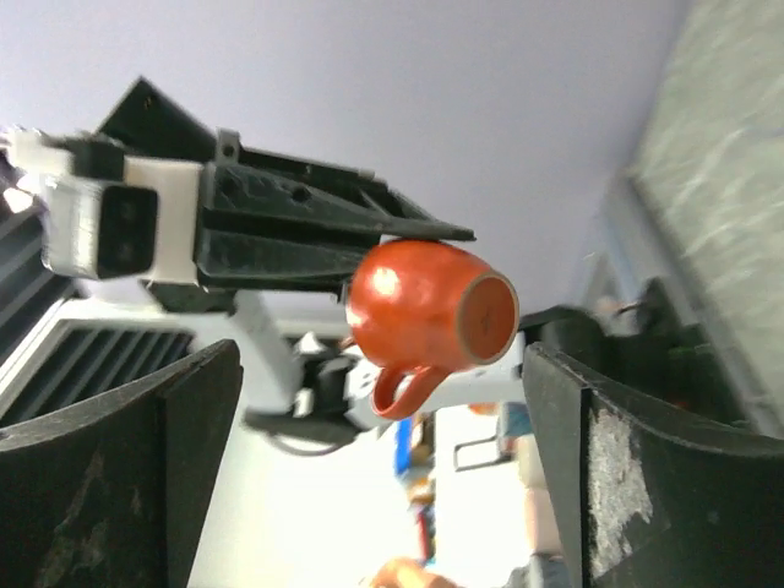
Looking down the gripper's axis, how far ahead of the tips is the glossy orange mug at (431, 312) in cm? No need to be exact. 3 centimeters
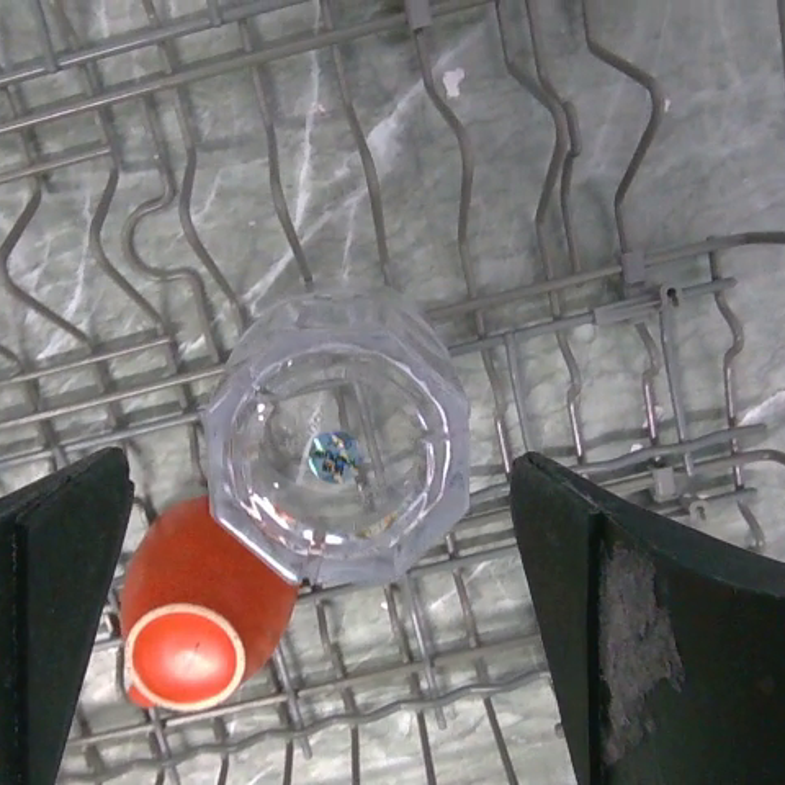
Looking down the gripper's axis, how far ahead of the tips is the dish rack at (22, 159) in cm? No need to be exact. 13 centimeters
